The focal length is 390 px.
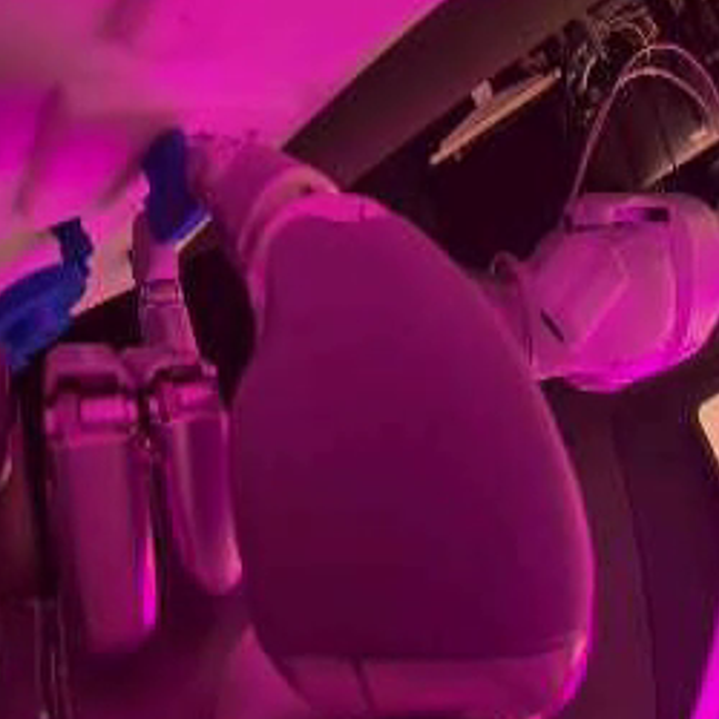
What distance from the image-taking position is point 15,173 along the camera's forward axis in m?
0.072

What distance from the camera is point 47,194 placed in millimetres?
82

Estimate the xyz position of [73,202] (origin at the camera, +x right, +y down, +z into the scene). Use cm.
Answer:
(-9.1, -4.0, 9.7)

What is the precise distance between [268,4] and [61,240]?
4.12 inches

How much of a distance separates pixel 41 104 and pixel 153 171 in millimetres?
44

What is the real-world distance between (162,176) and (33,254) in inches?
2.93

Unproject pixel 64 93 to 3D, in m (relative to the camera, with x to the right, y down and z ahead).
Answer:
(-0.065, -0.049, 0.062)

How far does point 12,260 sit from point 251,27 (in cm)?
11.8

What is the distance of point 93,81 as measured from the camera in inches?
2.60

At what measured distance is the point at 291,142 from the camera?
0.224 meters

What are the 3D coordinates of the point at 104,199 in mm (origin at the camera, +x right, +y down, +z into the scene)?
(-88, -45, 111)

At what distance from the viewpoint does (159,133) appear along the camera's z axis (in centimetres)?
10.2

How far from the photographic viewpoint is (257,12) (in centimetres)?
8.3

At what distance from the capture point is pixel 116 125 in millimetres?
82

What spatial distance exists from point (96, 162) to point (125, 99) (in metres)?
0.024

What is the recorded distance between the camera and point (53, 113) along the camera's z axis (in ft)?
0.208

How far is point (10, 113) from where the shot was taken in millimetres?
55
